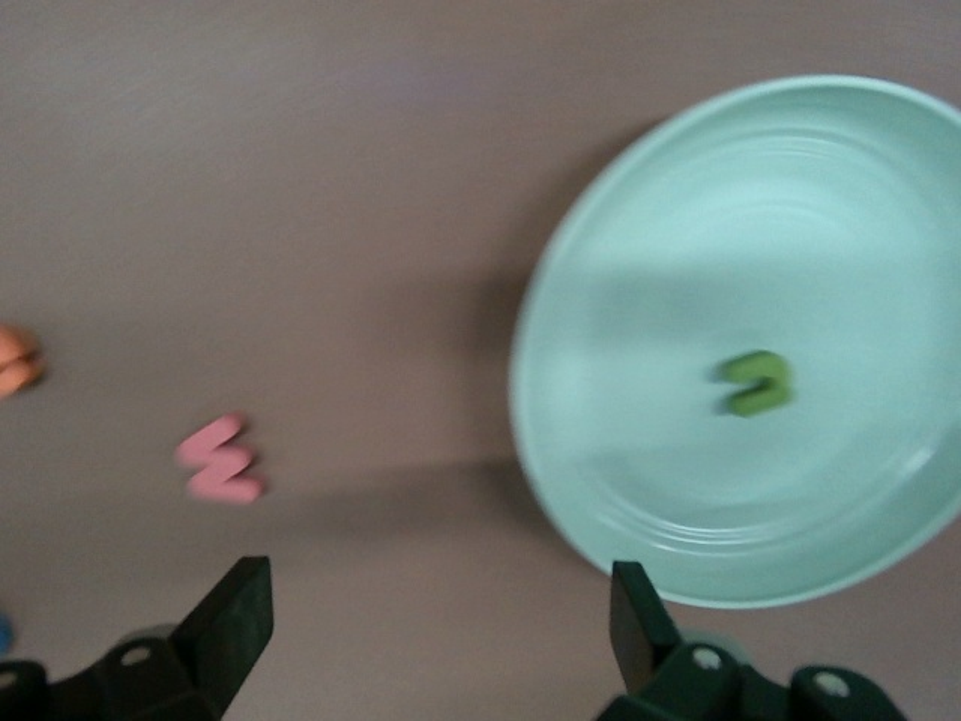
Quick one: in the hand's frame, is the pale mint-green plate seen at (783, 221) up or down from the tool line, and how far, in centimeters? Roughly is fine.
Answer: up: 11 cm
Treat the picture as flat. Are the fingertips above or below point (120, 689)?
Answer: above
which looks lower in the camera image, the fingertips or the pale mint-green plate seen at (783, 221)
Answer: the fingertips
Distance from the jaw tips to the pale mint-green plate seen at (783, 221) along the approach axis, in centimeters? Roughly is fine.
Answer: ~6 cm
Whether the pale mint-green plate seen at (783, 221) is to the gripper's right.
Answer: yes
